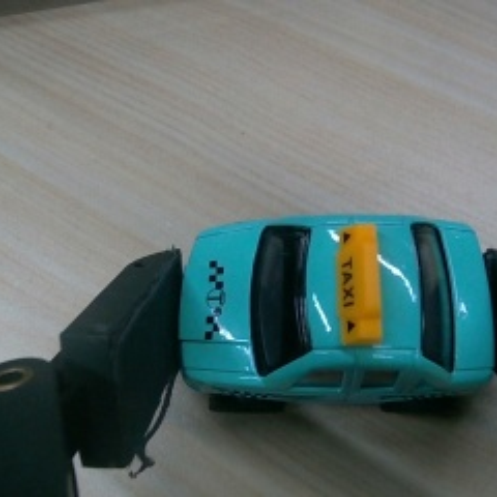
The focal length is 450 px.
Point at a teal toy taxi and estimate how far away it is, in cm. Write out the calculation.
Pixel: (338, 305)
Edge pixels: (181, 309), (489, 309)
Size in the image = 489 − 181 = 308 px
Physical size ≈ 5.7 cm
Distance from the camera = focal length × physical size / size in the image = 450 × 5.7 / 308 = 8.3 cm
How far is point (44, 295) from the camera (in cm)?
11.7
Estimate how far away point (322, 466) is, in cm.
10.1
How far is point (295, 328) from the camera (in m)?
0.08
